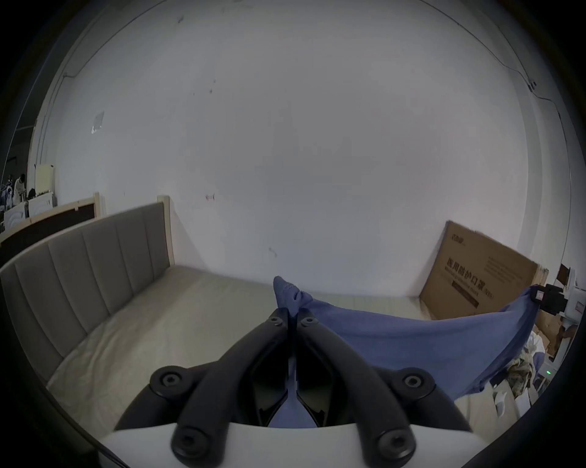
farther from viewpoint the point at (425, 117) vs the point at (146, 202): The point at (146, 202).
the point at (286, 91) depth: 59 centimetres.
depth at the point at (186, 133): 66 centimetres.
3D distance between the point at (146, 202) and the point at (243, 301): 83 centimetres.
